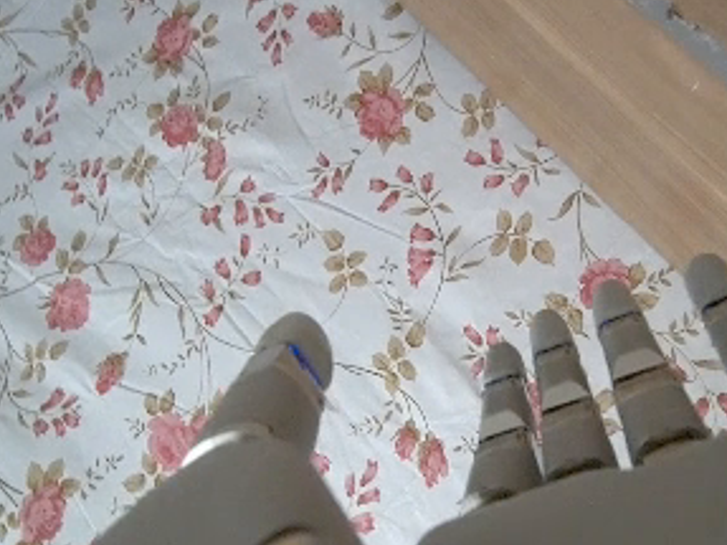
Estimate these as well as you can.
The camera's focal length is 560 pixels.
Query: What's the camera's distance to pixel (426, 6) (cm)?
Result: 54.4 cm
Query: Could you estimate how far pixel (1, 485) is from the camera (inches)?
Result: 25.8 in
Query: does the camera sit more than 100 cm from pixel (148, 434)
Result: no
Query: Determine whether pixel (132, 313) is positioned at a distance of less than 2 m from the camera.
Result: yes
